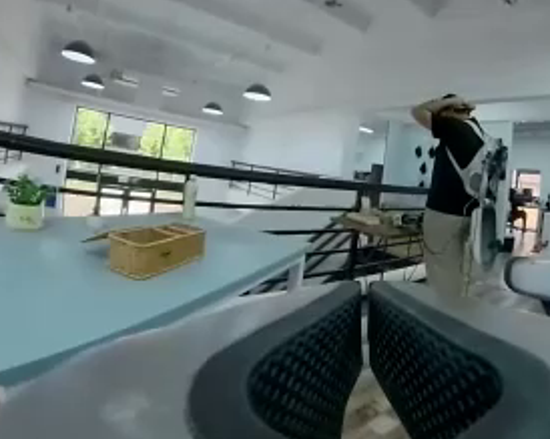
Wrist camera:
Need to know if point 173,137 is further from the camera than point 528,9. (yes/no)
yes

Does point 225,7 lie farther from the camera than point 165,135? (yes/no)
no

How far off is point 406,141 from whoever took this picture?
about 5.56 m

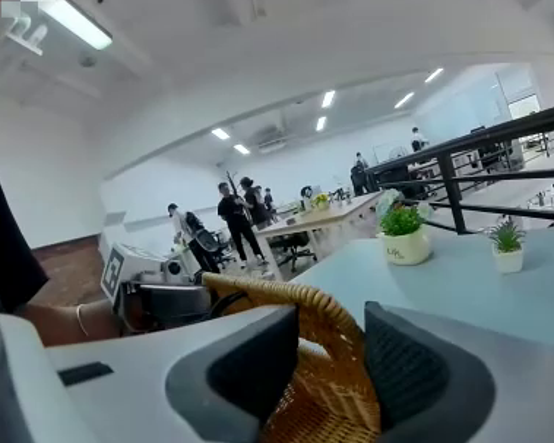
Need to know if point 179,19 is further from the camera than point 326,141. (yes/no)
no

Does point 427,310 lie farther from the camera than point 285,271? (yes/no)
no

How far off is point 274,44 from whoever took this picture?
about 2.32 m

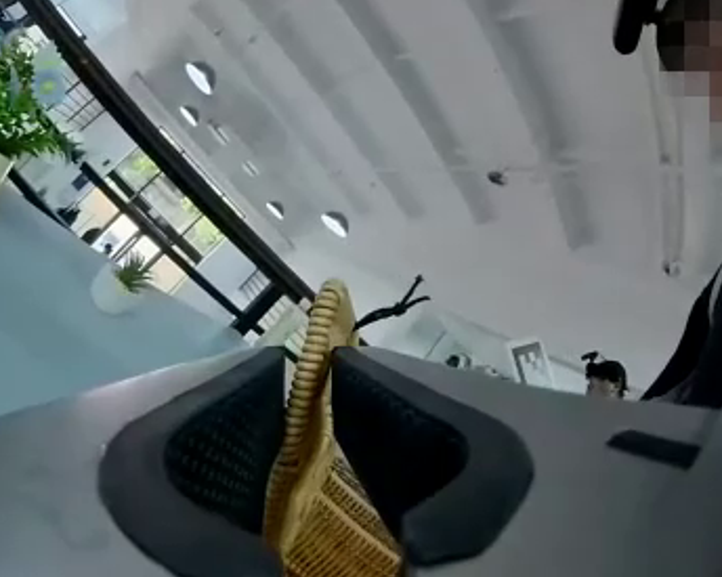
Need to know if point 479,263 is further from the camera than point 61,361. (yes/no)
yes

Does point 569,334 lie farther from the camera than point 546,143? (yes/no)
yes

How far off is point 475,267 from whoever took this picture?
about 4.83 m

